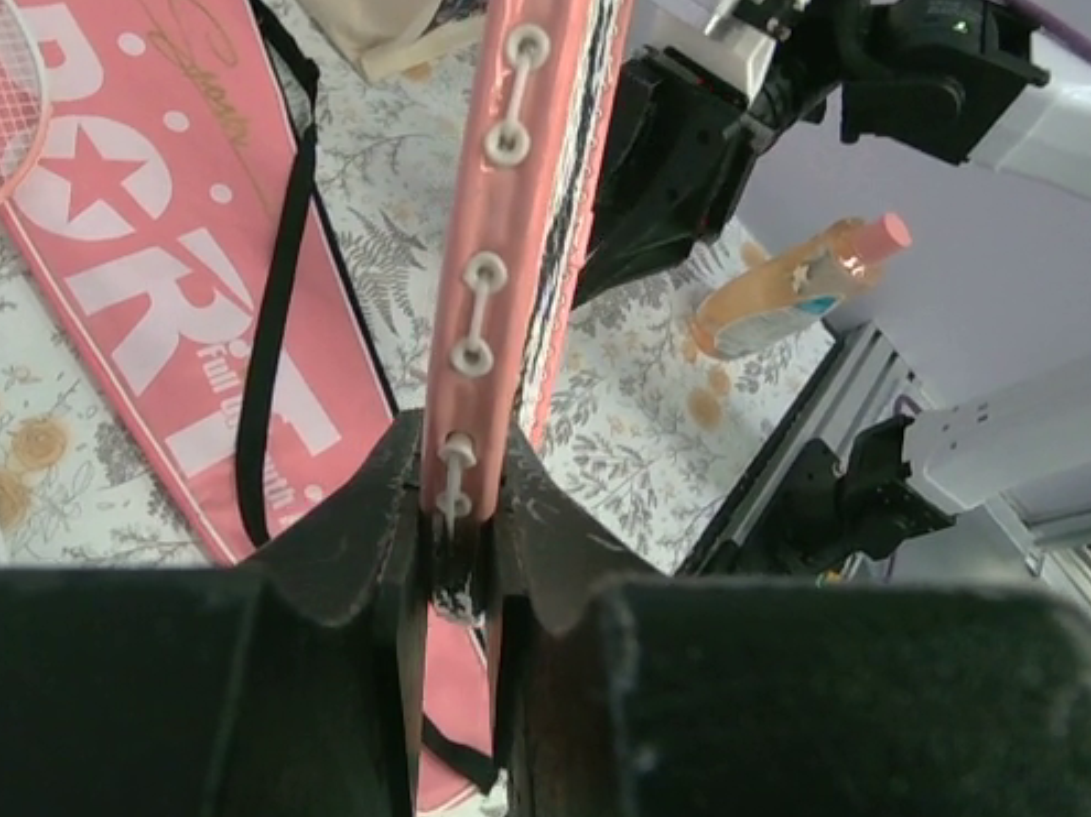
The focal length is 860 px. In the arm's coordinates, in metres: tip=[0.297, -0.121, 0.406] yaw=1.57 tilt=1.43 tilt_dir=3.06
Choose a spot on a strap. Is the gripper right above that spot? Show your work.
Strap: pixel (459, 758)
Where the gripper would land: (105, 699)
Gap right in the picture ≈ 0.197 m
Gap up in the picture ≈ -0.022 m
Picture right, in the arm's axes = (cos(yaw), sin(yaw)) = (cos(1.57), sin(1.57)) = (0.001, 1.000)
Picture up, in the arm's axes = (-sin(yaw), cos(yaw)) = (-1.000, 0.001)
Move = gap right × picture right + gap up × picture up = 0.197 × (0.001, 1.000) + (-0.022) × (-1.000, 0.001) = (0.022, 0.197) m
Target = tip + move = (0.297, -0.121) + (0.022, 0.197) = (0.319, 0.076) m
Distance to move = √(0.022² + 0.197²) = 0.198 m
Lined up (within 0.02 m)? 0.198 ≥ 0.02, so no
